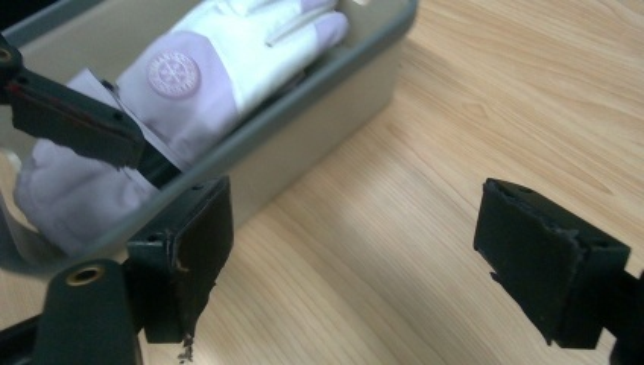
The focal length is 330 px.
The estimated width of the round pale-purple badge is 3.1 cm.
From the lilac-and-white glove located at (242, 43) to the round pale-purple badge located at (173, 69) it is 4.5 cm.
